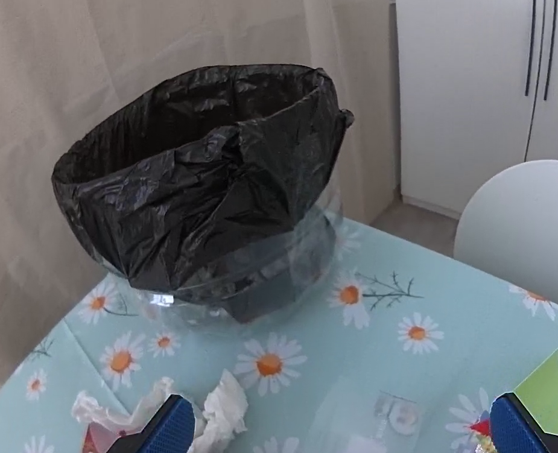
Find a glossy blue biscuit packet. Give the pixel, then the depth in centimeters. I can't answer that: there isn't a glossy blue biscuit packet in the photo.
What's the camera's distance to the black bag seen at x=200, y=183? Reply in plain English. Around 20.1 centimeters.
